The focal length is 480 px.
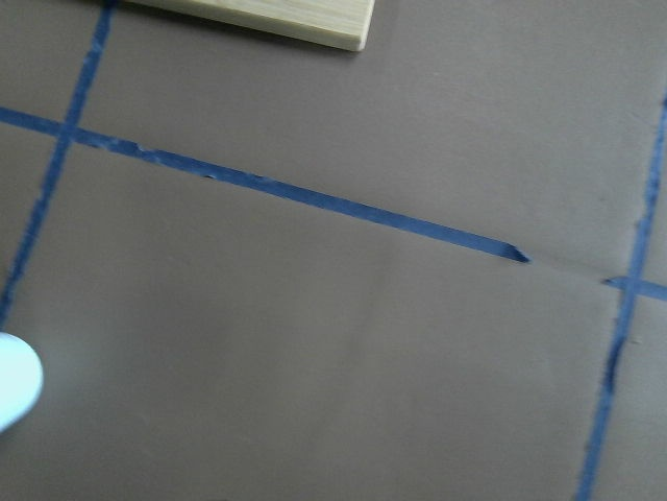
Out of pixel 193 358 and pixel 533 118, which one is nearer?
pixel 193 358

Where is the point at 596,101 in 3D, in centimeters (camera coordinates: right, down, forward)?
(18.6, -10.5, 34.2)

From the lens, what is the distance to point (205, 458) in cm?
30.5

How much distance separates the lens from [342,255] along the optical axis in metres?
0.322

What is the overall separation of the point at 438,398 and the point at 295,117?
0.211 m

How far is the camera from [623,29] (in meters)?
0.349

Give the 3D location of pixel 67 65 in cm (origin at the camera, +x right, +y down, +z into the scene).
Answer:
(-18.0, -12.4, 32.4)

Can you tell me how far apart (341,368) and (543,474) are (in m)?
0.150

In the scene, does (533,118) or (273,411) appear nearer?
(273,411)

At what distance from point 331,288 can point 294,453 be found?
0.354 feet

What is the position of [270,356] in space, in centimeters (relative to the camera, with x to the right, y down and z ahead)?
(-4.2, 7.0, 31.4)

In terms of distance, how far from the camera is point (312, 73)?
333 mm

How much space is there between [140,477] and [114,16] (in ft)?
1.001

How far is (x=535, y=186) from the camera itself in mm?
334

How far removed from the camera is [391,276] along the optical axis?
0.323m

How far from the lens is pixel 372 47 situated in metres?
0.337

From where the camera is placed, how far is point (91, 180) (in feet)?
1.042

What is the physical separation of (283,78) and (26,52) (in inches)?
6.84

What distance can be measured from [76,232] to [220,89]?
13.4 cm

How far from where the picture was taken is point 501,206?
33.1 centimetres
